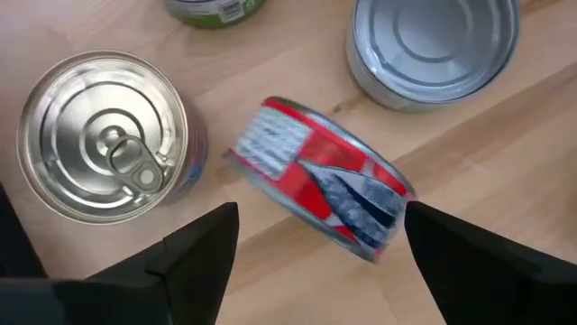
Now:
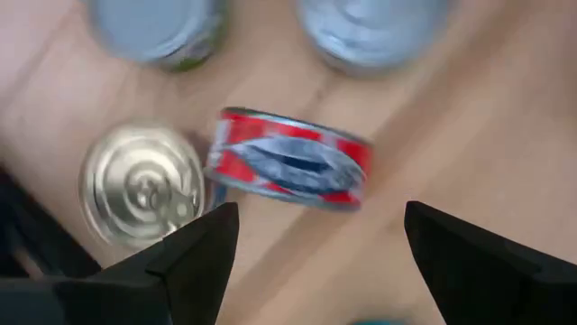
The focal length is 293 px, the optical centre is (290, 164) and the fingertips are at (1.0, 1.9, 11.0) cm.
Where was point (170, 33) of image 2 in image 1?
out of view
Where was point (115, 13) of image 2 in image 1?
out of view
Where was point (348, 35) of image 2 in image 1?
[392, 60]
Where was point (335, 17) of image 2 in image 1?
[386, 36]
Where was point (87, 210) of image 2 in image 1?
[25, 143]
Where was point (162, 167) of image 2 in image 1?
[140, 120]
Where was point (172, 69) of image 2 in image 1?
[187, 19]
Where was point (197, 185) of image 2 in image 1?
[177, 156]
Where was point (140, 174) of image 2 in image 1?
[110, 120]
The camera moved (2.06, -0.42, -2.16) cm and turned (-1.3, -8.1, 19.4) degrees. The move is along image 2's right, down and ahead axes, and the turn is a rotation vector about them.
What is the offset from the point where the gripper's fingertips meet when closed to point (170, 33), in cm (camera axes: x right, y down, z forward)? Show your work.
Match in image 1: out of view, so can't triangulate
Depth ≈ 18.5 cm
Right of the camera ≈ -7.7 cm
Down from the camera ≈ -8.4 cm
Offset = (right, down, depth) − fingertips = (-7.7, -8.4, 18.5) − (1.0, 1.9, 11.0) = (-8.7, -10.3, 7.5) cm
Between the fingers? no
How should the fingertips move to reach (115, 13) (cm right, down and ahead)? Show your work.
Match in image 1: out of view, so can't triangulate
Depth ≈ 18.9 cm
Right of the camera ≈ -11.5 cm
Down from the camera ≈ -9.9 cm
Offset = (right, down, depth) − fingertips = (-11.5, -9.9, 18.9) − (1.0, 1.9, 11.0) = (-12.5, -11.8, 7.9) cm
Between the fingers? no
